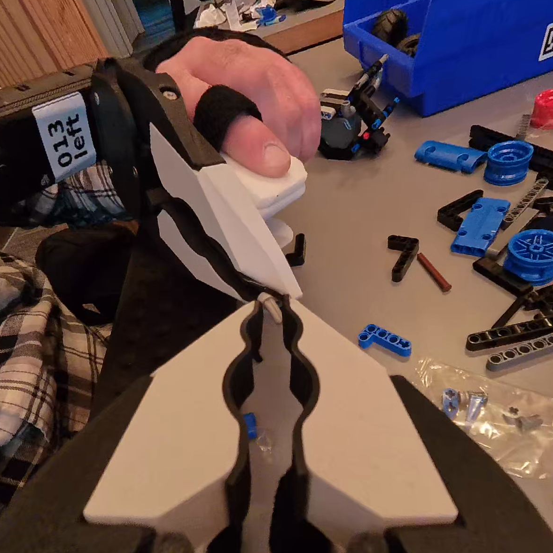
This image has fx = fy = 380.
distance from camera to the pale grey pin at <271, 306>	15.0 cm.
the blue bin at <505, 35> camera range	39.1 cm.
range to the spot at <86, 405>	25.1 cm.
distance from camera to the spot at <423, 70>	39.2 cm.
more remote of the spot at <305, 125> and the spot at <157, 26>	The spot at <157, 26>.
